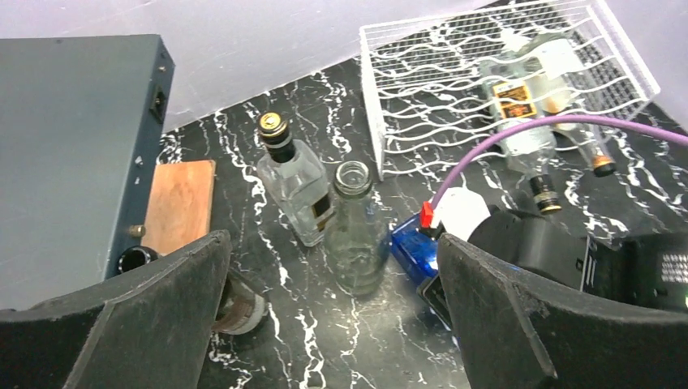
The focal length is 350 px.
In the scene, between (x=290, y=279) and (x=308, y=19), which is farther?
(x=308, y=19)

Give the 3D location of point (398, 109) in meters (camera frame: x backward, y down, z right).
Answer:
(-0.654, -0.166, 0.114)

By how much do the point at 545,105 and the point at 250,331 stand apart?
617 millimetres

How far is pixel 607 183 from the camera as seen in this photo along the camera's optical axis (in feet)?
1.85

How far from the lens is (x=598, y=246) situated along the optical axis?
24.5 centimetres

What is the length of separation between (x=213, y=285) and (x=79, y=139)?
0.25m

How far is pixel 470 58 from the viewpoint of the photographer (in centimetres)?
69.2

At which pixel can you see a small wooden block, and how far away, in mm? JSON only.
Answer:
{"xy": [178, 203], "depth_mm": 595}

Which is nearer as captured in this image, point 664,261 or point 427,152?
point 664,261

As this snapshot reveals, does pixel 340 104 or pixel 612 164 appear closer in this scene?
pixel 612 164

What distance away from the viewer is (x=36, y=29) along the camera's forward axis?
1.497 ft

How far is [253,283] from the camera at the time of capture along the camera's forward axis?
541 millimetres

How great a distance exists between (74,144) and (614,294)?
0.43 meters

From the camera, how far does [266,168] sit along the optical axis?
395mm

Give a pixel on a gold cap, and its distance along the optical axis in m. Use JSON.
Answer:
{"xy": [272, 123], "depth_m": 0.319}

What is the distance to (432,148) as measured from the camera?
0.61 metres

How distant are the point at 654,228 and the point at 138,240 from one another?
0.69 m

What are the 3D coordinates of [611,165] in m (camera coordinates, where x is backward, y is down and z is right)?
(-0.506, -0.047, 0.400)

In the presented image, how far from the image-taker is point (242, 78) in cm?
65.2
